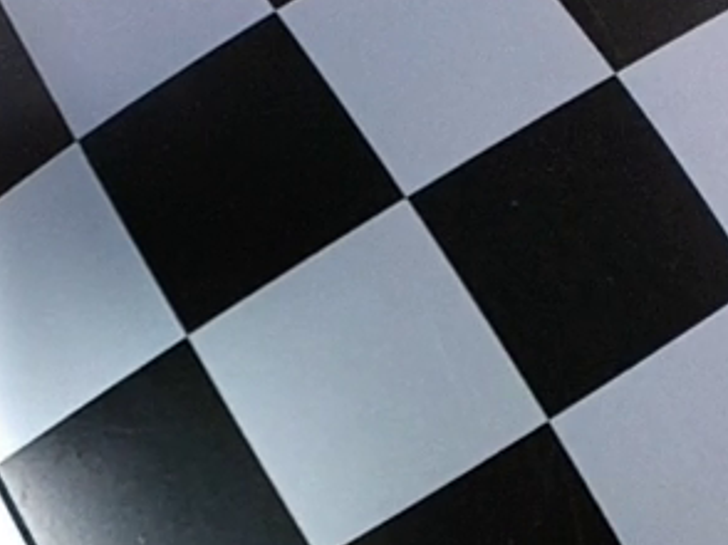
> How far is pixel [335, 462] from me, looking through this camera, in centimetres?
9.8 cm
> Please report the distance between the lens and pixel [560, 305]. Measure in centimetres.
9.9 cm
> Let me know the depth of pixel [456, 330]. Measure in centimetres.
10.0 cm
